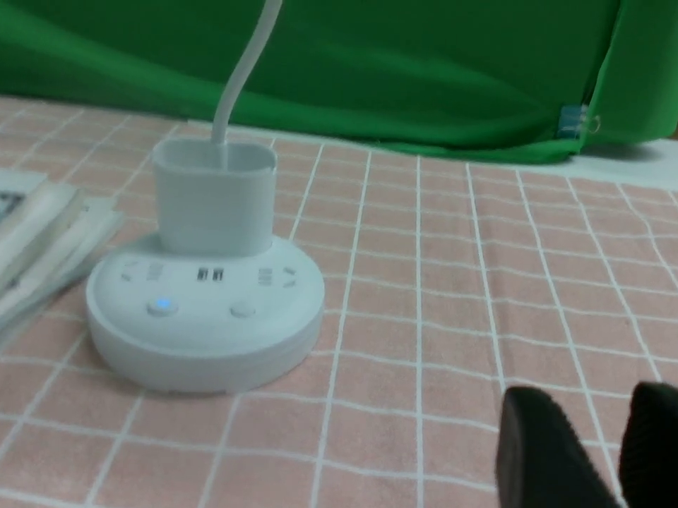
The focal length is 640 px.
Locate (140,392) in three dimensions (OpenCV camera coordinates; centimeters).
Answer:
(-10.3, 7.2, 33.6)

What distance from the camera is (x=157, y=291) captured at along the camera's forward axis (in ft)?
1.178

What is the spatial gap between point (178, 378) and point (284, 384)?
0.057 meters

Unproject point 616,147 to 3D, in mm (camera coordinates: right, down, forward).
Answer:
(310, -119, 714)

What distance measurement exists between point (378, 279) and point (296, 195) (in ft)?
0.439

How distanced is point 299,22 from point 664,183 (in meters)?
0.398

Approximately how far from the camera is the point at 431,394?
0.356 metres

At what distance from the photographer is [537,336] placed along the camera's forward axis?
16.14 inches

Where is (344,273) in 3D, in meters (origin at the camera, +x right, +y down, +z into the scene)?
(0.004, 0.014, 0.450)

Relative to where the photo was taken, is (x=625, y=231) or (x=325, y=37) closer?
(x=625, y=231)

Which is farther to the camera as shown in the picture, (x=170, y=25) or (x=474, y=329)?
(x=170, y=25)

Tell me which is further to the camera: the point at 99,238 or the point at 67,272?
the point at 99,238

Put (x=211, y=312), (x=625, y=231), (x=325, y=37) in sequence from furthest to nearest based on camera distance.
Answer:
(x=325, y=37), (x=625, y=231), (x=211, y=312)

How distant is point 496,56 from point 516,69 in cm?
2.4

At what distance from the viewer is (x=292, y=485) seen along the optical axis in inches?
11.67

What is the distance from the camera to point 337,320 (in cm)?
40.3

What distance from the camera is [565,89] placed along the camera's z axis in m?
0.637

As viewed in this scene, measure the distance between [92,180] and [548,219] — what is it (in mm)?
383

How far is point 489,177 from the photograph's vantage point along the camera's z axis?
61.5 centimetres

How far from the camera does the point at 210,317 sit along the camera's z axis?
0.345 m

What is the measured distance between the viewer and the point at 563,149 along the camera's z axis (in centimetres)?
65.2

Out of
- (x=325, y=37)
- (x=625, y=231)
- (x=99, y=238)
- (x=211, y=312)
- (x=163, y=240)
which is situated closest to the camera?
(x=211, y=312)

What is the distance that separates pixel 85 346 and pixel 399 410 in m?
0.178
